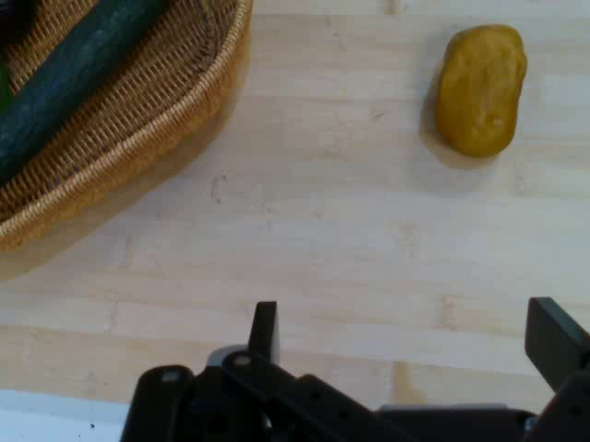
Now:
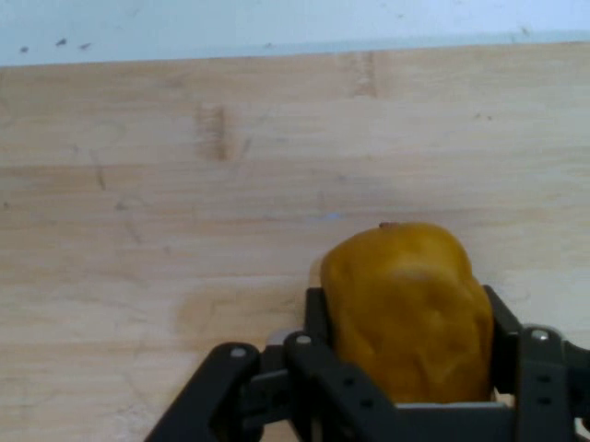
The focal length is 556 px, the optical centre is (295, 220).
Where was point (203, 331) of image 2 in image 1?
[374, 95]
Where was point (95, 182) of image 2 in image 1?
[323, 23]
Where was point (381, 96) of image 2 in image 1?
out of view
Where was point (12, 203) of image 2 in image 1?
[280, 31]
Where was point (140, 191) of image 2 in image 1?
[347, 28]
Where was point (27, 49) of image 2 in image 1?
out of view
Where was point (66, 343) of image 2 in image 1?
[304, 96]
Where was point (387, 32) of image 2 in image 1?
out of view
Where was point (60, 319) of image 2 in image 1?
[301, 85]
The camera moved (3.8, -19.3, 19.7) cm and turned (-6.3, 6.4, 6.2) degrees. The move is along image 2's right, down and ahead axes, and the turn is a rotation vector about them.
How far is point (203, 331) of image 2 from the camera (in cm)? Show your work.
Same point in image 1: (374, 95)
Lens distortion: small
Without the rotation = (374, 95) rotated by (6.3, -6.4, -6.2) degrees = (295, 26)
Parallax in y = 26 − 331 = -305 px
Pixels from centre = 26 − 220 = -194 px
Depth = (focal length × move down − pixels from centre × move ahead) / parallax = (556 × (-19.3) − (-194) × 19.7) / (-305) = (-10730.8 − (-3821.8)) / (-305) = -6909 / (-305) = 22.7 cm
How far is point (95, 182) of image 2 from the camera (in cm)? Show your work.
Same point in image 1: (323, 23)
Lens distortion: small
Without the rotation = (323, 23) rotated by (6.3, -6.4, -6.2) degrees = (235, -48)
Parallax in y = -48 − 182 = -230 px
Pixels from centre = -48 − 220 = -268 px
Depth = (focal length × move down − pixels from centre × move ahead) / parallax = (556 × (-19.3) − (-268) × 19.7) / (-230) = (-10730.8 − (-5279.6)) / (-230) = -5451.2 / (-230) = 23.7 cm
